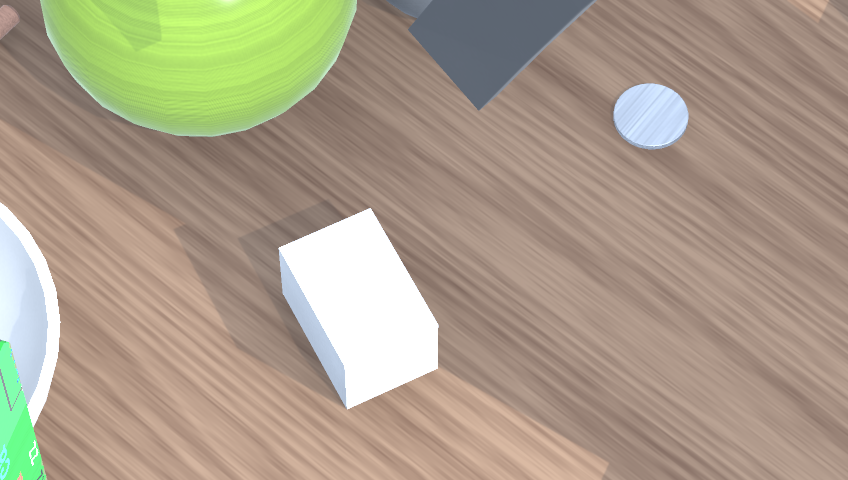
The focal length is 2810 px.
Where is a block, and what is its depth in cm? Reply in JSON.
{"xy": [359, 308], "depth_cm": 70.6}
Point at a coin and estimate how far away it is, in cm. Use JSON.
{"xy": [650, 116], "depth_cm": 76.1}
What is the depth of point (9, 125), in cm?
76.2
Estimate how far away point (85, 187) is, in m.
0.75
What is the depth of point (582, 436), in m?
0.71
